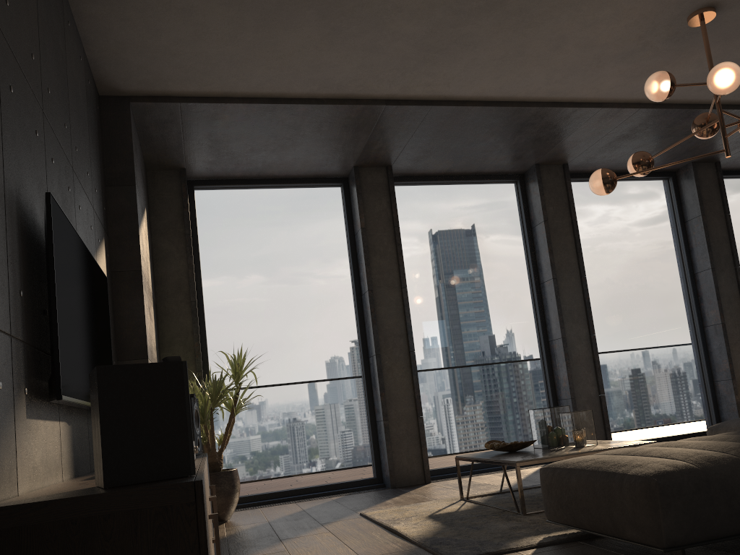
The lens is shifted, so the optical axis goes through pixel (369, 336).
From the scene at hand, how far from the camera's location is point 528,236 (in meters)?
6.67

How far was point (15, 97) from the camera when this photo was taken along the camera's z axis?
7.18 ft

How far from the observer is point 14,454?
185cm

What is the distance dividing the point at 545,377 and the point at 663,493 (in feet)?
14.1

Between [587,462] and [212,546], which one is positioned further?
[587,462]

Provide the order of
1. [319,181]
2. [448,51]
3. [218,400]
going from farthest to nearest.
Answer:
[319,181]
[218,400]
[448,51]

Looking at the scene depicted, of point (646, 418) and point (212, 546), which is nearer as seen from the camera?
point (212, 546)

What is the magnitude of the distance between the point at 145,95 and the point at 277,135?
1.10 meters

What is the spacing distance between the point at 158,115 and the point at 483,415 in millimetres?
3944

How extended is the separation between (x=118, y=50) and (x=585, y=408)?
5011mm

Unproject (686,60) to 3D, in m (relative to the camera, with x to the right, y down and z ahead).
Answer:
(2.41, -2.10, 4.86)

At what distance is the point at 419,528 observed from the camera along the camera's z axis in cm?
351

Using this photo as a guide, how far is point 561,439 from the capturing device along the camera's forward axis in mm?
4136

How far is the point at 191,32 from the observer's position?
3833 mm

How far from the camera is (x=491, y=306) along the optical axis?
6.49m

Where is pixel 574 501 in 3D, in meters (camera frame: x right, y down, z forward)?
(0.88, 0.71, 2.75)

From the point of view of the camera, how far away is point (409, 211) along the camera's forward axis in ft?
21.1

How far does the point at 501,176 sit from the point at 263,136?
2.70m

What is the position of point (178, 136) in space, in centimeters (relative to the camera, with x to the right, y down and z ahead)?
(-151, -157, 503)

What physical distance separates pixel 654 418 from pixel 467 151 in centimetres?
343

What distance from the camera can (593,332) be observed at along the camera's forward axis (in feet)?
21.0

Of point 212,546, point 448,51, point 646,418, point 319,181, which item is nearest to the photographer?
point 212,546

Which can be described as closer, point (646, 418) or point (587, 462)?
point (587, 462)
